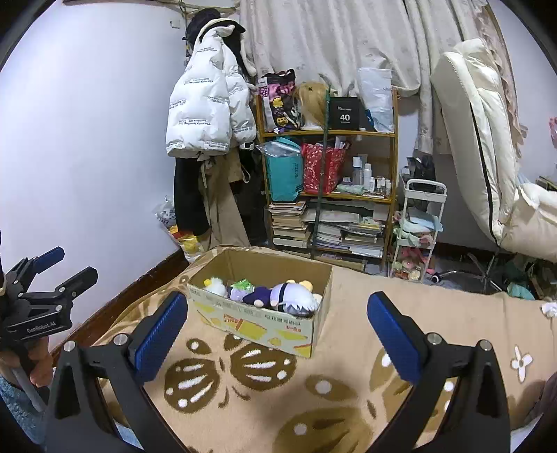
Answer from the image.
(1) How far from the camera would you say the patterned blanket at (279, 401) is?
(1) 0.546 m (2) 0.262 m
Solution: 2
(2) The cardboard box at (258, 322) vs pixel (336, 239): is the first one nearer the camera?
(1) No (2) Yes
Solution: 2
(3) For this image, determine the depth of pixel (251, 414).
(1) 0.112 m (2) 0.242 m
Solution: 2
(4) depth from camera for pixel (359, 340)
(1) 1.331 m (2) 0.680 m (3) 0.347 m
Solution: 3
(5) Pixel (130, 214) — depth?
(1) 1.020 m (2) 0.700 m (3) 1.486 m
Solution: 1
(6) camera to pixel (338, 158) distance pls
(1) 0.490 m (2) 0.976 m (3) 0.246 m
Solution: 2
